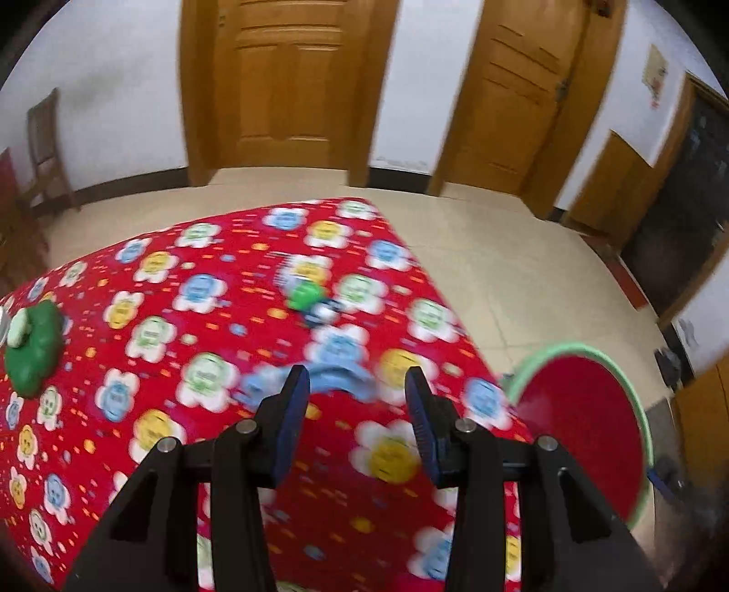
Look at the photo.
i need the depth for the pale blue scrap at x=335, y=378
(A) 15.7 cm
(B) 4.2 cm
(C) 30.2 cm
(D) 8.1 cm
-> (A) 15.7 cm
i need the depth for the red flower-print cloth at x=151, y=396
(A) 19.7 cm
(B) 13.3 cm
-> (B) 13.3 cm
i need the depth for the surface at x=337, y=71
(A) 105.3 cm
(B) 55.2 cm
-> (A) 105.3 cm
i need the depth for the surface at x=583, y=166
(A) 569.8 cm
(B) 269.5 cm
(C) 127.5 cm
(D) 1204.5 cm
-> (C) 127.5 cm
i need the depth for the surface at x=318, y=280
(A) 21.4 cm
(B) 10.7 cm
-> (A) 21.4 cm
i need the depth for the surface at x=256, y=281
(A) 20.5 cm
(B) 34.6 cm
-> (A) 20.5 cm
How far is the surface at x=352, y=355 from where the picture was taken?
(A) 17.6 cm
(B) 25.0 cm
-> (A) 17.6 cm
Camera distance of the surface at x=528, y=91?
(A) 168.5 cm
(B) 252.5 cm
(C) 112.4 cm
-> (C) 112.4 cm
